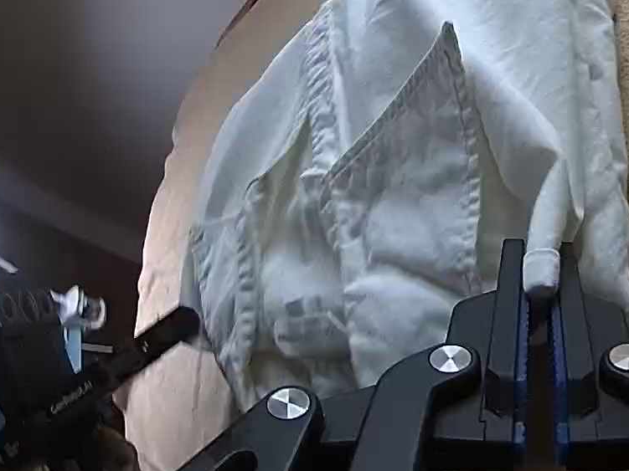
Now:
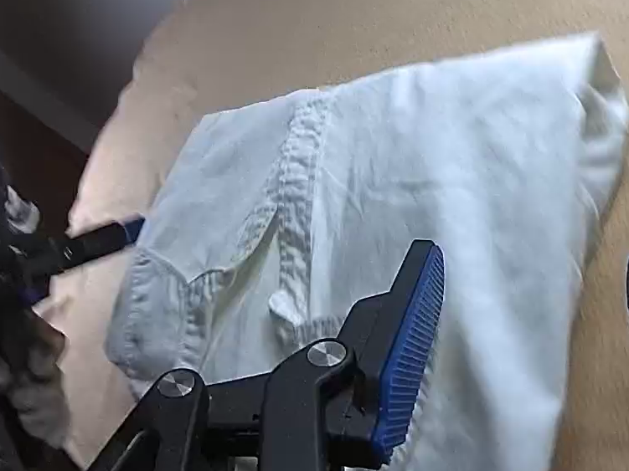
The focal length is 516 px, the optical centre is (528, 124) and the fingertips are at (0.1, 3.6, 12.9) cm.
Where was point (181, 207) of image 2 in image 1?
[223, 168]
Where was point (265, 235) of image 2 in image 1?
[299, 136]
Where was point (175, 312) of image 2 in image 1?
[230, 254]
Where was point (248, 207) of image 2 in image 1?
[283, 129]
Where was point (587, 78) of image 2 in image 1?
out of view
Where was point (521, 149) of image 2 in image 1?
out of view
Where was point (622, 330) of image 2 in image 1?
out of view
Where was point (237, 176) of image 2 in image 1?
[268, 112]
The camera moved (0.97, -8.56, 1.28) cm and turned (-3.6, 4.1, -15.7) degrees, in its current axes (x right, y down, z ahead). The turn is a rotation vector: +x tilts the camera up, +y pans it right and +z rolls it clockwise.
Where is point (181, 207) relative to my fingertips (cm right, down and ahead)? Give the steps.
Same point in image 1: (223, 168)
Lens distortion: too large to triangulate
Depth by eye ≈ 24.7 cm
Right of the camera ≈ -20.1 cm
Down from the camera ≈ 4.9 cm
Offset = (right, down, depth) − fingertips = (-20.1, 4.9, 24.7) − (0.1, 3.6, 12.9) = (-20.2, 1.3, 11.8) cm
Is that point where the fingertips would close? no
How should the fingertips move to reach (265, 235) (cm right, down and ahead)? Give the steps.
Same point in image 1: (299, 136)
Lens distortion: too large to triangulate
Depth by eye ≈ 21.2 cm
Right of the camera ≈ -12.1 cm
Down from the camera ≈ 5.1 cm
Offset = (right, down, depth) − fingertips = (-12.1, 5.1, 21.2) − (0.1, 3.6, 12.9) = (-12.2, 1.5, 8.3) cm
Is that point where the fingertips would close? no
